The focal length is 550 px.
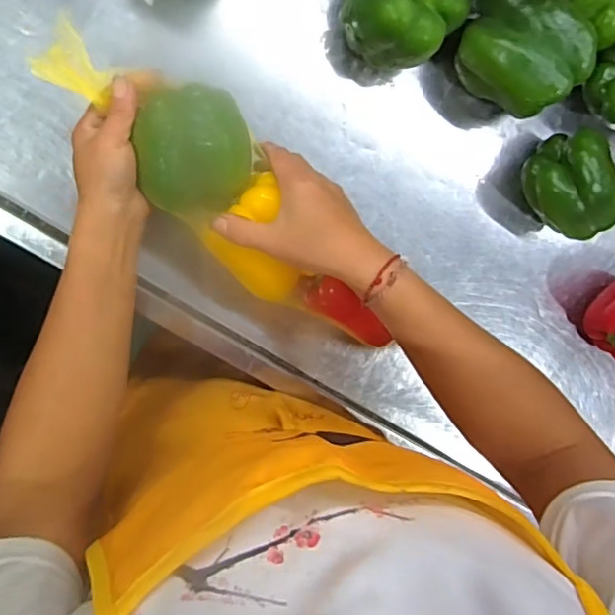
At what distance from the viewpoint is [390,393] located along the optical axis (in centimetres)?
56.0

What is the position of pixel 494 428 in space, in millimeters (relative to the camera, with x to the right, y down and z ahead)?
(125, 78, 393)

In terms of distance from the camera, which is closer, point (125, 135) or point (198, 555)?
point (198, 555)

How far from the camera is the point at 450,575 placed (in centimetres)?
24.2

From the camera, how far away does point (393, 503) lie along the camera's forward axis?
27.6 cm

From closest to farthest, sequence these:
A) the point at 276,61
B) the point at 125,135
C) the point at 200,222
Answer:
the point at 125,135, the point at 200,222, the point at 276,61

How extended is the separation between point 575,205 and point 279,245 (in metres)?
0.27

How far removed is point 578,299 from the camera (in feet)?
1.90

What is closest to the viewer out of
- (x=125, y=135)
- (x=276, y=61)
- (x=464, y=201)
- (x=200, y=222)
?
(x=125, y=135)

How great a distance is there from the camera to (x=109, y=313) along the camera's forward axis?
15.95 inches

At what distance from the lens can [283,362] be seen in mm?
537

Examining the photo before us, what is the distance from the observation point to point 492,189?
546mm

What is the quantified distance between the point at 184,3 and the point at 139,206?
202 millimetres

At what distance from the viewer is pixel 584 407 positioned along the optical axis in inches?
24.00

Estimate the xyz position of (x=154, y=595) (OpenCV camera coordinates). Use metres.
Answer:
(-0.061, 0.112, 0.234)

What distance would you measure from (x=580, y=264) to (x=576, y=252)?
0.01 m

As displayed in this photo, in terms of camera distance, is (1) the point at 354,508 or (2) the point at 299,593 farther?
(1) the point at 354,508

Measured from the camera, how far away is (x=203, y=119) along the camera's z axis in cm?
40.2

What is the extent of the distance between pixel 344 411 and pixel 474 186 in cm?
25.3

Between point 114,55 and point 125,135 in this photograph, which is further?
point 114,55

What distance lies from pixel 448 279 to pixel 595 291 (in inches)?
5.97

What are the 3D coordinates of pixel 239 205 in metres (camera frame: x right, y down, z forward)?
(-0.054, -0.082, 0.425)

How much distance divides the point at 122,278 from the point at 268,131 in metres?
0.19
